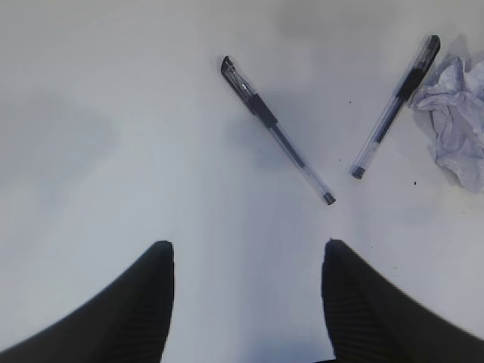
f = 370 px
Q: Give the horizontal offset in the image from the fingertips to the waste paper at (461, 122). Roughly is fine. Answer in a sentence.
A: For the fingers to line up with the waste paper at (461, 122), the hand should shift 176 mm to the right.
Q: How much more must the gripper move forward for its fingers to be level with the waste paper at (461, 122)? Roughly is fine. Answer in a sentence.
A: The fingertips would come level with the waste paper at (461, 122) after a forward move of 201 mm.
